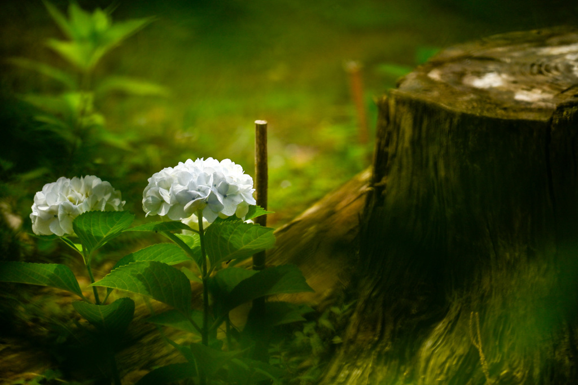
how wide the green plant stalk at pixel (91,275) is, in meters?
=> Around 0.007 m.
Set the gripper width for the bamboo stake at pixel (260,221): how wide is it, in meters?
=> Around 0.017 m.
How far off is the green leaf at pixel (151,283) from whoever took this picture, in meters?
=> Around 0.783 m.
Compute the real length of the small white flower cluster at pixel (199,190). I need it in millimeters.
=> Around 149 mm.
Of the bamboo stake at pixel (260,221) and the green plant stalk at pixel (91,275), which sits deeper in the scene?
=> The bamboo stake.
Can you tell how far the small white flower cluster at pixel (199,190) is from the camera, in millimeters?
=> Around 745 mm.
